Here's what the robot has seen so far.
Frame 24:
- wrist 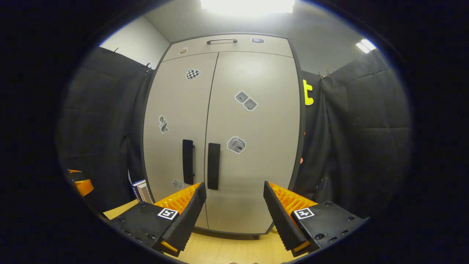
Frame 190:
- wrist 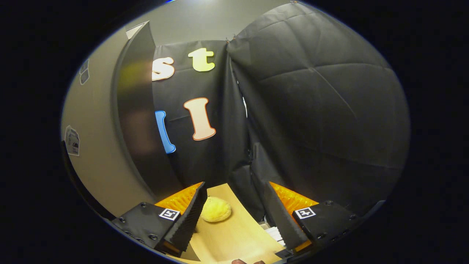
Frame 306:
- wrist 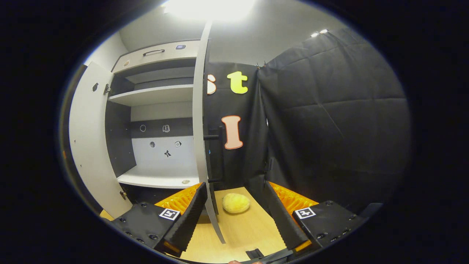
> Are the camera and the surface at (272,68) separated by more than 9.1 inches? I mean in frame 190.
Yes
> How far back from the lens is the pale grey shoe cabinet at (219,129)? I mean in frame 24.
12.3 inches
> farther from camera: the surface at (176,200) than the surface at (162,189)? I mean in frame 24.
No
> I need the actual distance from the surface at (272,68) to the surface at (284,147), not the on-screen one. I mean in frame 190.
18.5 inches
